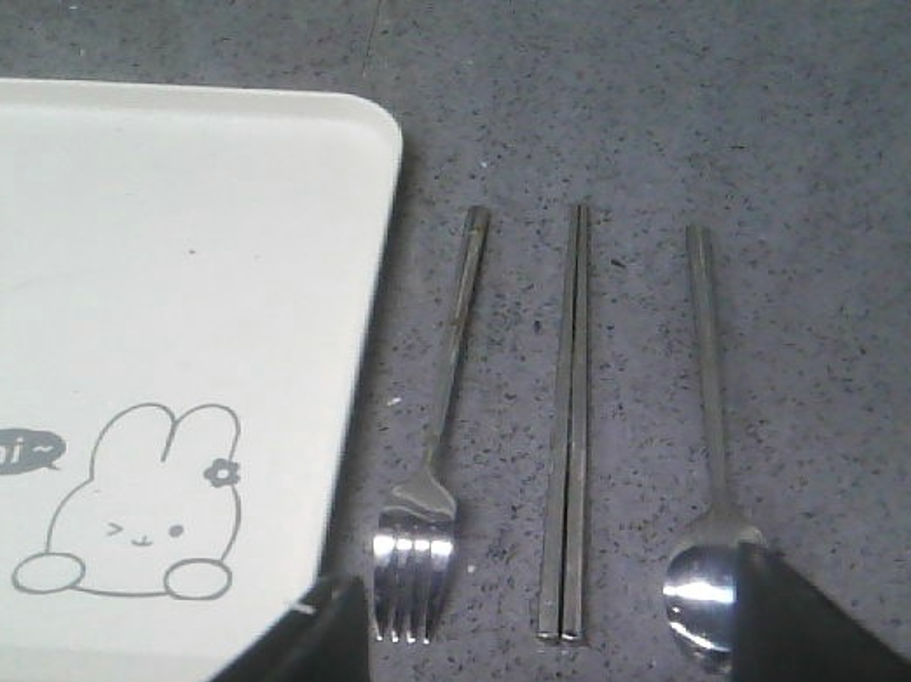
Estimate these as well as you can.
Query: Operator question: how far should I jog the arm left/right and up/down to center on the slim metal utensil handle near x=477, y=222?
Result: left by 31 millimetres, up by 14 millimetres
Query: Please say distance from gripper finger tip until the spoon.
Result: roughly 163 millimetres
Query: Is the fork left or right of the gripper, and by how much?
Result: left by 45 millimetres
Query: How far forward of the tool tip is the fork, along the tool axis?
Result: roughly 148 millimetres
